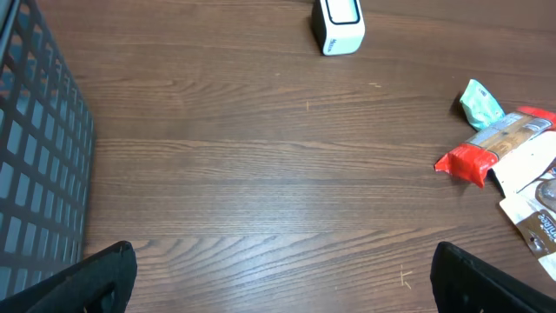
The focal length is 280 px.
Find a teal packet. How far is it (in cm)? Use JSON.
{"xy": [483, 109], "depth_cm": 58.7}
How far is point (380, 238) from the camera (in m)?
0.464
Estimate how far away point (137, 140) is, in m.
0.457
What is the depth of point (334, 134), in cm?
53.2
